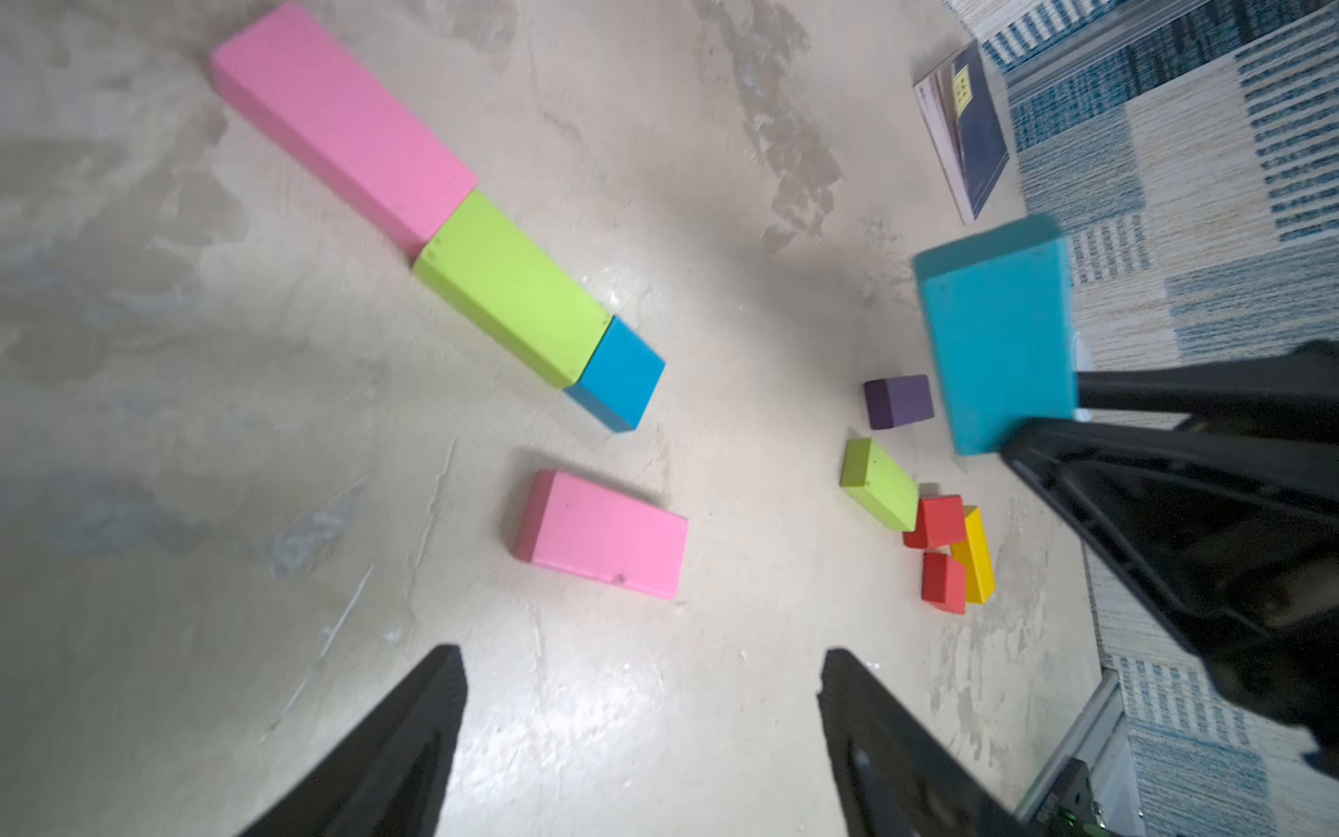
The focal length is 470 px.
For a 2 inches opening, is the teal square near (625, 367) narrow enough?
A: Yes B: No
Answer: A
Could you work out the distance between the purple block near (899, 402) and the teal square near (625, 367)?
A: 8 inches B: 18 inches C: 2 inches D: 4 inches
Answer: A
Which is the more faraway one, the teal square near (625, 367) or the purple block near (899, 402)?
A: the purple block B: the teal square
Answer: A
